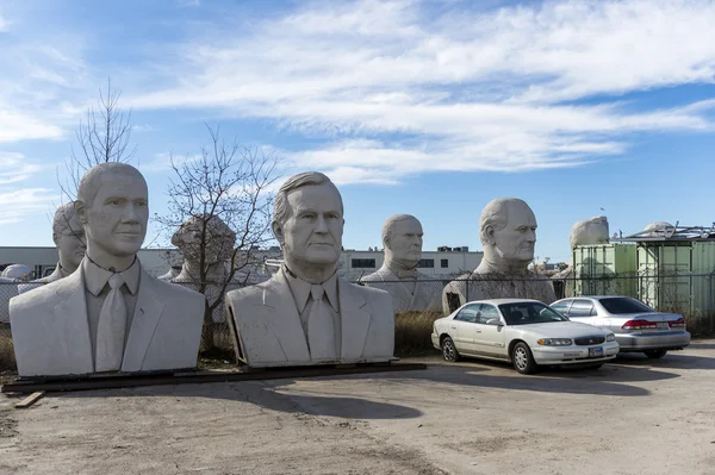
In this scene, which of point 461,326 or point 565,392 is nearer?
point 565,392

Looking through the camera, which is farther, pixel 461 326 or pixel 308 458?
pixel 461 326

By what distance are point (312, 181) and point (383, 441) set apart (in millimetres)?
5954

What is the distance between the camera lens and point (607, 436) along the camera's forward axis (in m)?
7.80

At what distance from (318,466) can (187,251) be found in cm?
1069

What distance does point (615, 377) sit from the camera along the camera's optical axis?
1235cm

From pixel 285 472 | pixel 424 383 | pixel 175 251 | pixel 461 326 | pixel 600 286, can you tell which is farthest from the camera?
pixel 600 286

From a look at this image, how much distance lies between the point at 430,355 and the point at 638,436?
28.7ft

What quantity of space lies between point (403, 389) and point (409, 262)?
46.5 feet

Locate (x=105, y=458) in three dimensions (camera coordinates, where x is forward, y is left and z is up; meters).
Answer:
(7.05, 2.42, -2.13)

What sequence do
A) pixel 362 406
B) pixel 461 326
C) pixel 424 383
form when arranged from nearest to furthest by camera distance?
pixel 362 406, pixel 424 383, pixel 461 326

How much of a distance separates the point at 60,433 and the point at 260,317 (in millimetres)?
4608

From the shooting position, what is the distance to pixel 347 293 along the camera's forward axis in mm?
12883

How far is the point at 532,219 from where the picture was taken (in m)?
21.2

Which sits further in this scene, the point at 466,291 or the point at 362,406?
the point at 466,291

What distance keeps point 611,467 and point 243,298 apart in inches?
289

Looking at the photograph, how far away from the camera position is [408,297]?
78.4 feet

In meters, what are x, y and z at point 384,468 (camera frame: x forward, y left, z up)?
(6.57, -0.24, -2.07)

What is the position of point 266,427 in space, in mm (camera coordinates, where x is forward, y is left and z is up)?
(8344, 1037, -2169)

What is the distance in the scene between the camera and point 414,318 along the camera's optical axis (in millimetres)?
17562

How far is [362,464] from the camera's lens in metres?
6.69

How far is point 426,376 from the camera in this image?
12.5 m

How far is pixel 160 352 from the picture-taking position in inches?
451
